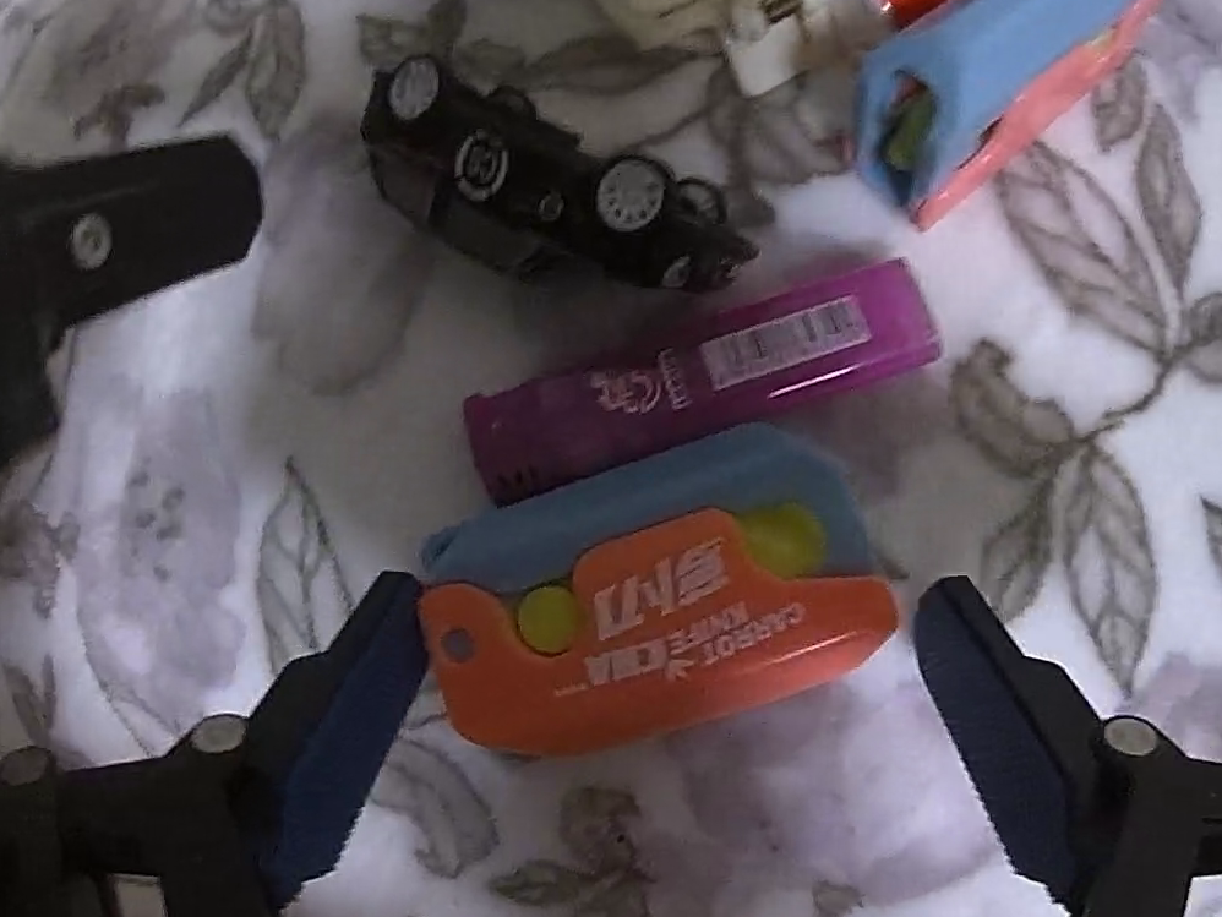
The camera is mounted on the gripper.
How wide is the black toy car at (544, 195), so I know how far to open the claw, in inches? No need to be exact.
1 in

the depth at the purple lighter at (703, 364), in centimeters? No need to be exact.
12 cm

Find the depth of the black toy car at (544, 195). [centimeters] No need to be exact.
11 cm

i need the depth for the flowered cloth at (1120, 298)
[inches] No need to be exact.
5 in

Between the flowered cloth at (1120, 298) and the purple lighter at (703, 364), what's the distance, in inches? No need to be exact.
3 in

